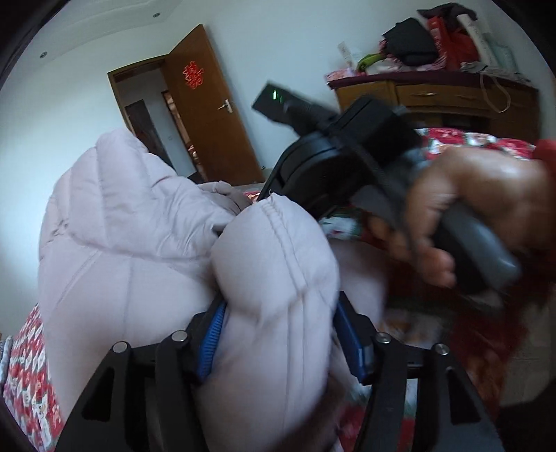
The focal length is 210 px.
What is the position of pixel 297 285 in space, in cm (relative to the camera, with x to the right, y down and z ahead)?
(0.8, 2.0, 9.3)

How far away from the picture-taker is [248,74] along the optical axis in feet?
5.107

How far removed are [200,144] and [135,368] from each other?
2814mm

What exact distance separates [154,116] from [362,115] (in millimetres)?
4275

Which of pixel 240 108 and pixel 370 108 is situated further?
pixel 240 108

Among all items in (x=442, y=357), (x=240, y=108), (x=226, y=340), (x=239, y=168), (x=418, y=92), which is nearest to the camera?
(x=442, y=357)

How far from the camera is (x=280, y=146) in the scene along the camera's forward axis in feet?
6.479

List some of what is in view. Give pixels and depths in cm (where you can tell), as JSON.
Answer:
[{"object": "pale pink puffer jacket", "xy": [132, 250]}, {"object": "open wooden door", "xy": [208, 115], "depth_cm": 199.7}, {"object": "cluttered dresser", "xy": [451, 100]}]

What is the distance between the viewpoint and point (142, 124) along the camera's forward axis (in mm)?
2818

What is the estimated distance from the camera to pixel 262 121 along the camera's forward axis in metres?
1.876

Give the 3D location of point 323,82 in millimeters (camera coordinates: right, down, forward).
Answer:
(338, -1221, 1312)

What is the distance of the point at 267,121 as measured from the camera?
6.080ft

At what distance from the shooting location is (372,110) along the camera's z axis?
11.1cm

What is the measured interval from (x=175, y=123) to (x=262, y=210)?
437.0cm

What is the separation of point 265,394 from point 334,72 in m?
1.228

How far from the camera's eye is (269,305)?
8.8 cm

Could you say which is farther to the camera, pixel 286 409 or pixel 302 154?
pixel 302 154

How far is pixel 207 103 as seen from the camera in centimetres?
188.7
